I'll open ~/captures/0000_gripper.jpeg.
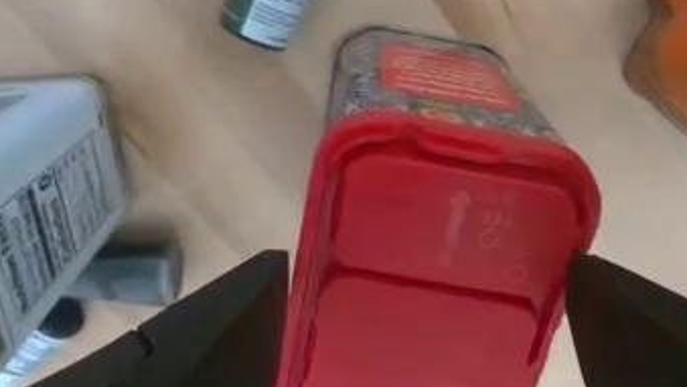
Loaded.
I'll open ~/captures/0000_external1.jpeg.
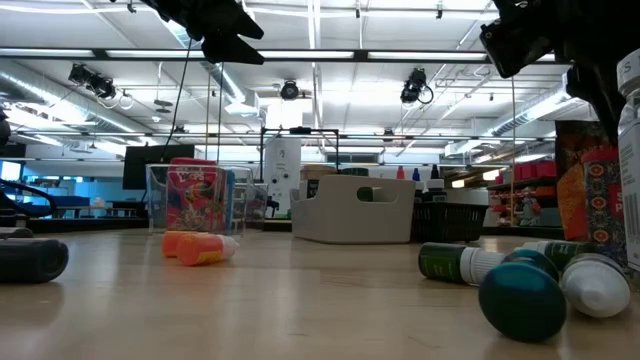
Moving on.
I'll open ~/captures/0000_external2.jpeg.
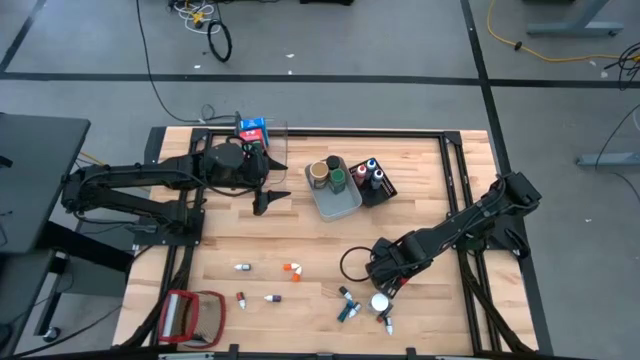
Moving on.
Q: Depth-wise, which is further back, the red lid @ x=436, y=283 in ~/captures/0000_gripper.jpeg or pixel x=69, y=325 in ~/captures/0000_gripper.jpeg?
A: Pixel x=69, y=325 in ~/captures/0000_gripper.jpeg
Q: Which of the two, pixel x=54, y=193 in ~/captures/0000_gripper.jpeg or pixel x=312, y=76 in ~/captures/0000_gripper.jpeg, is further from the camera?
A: Pixel x=312, y=76 in ~/captures/0000_gripper.jpeg
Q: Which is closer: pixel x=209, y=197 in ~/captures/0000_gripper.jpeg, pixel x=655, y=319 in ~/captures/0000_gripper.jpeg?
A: Pixel x=655, y=319 in ~/captures/0000_gripper.jpeg
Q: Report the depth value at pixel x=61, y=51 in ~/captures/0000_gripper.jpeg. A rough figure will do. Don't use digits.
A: One hundred eighty-one millimetres
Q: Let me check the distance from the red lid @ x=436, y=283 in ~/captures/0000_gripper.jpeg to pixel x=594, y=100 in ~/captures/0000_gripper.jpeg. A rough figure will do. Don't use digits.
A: Ninety-four millimetres
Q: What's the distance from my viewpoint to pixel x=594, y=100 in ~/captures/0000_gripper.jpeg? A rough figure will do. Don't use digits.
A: One hundred seventy-seven millimetres
